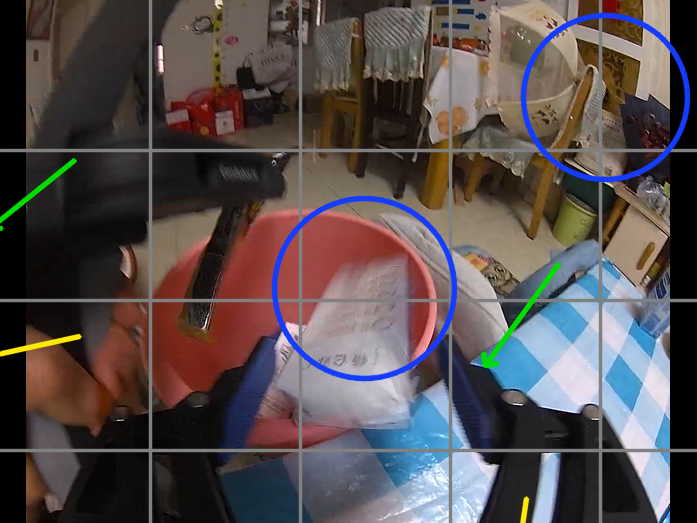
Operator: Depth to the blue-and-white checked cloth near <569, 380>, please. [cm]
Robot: 19.3
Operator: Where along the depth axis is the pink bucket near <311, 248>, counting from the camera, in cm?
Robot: 29.4
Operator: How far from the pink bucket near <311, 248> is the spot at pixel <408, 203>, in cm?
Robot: 118.6
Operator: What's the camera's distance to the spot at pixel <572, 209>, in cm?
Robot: 110.0
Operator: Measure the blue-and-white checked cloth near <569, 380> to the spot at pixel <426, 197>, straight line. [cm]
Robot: 125.5
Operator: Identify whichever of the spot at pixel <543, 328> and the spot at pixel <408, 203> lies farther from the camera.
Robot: spot at pixel <408, 203>
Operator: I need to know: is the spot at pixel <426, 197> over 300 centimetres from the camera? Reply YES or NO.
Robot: NO
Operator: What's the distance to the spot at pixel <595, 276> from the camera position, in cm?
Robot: 31.7
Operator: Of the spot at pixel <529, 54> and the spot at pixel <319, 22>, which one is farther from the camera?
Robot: spot at pixel <319, 22>
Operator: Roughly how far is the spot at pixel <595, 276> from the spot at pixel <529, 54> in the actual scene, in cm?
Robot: 144.7
